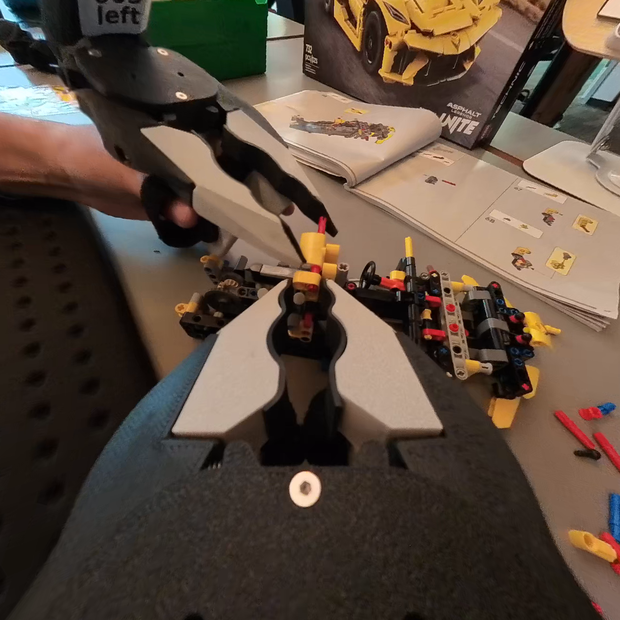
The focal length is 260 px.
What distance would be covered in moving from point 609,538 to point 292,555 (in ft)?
0.64

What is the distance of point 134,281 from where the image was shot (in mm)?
216

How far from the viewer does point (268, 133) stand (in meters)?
0.17

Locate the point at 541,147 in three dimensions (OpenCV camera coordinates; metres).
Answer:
(0.351, -0.246, 0.395)

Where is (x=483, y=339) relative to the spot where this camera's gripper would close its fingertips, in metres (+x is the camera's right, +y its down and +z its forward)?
(0.119, 0.036, 0.026)

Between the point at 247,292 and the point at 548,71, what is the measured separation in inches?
90.00

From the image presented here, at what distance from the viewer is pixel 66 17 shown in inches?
5.05

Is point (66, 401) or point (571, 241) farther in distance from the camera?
point (571, 241)

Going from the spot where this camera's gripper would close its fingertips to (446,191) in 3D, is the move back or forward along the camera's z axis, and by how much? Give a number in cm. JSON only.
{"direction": "forward", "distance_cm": 15.6}

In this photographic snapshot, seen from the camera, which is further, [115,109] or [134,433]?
[115,109]

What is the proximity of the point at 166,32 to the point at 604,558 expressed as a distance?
0.70m

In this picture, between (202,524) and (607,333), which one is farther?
(607,333)

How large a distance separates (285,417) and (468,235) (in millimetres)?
252

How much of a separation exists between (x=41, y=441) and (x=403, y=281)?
0.23 m

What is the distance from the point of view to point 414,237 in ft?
0.87

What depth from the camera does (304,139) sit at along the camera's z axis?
1.178 feet

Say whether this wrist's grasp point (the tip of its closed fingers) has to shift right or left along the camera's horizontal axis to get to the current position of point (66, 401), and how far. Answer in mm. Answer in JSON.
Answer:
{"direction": "left", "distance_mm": 132}

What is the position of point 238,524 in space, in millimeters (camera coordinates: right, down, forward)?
(-12, 37, 45)

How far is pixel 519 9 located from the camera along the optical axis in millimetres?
280

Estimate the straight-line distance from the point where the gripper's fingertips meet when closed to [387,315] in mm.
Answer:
63

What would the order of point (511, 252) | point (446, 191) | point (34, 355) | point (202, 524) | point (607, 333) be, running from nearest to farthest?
point (202, 524), point (34, 355), point (607, 333), point (511, 252), point (446, 191)

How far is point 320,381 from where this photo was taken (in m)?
0.18

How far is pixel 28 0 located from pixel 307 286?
1199 mm

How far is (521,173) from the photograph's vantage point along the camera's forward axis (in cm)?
35.0

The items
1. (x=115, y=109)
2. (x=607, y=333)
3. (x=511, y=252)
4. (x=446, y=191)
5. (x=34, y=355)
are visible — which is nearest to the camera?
(x=115, y=109)

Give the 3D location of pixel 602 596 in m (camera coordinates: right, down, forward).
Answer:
(0.139, 0.136, 0.124)

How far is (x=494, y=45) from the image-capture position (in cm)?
30.8
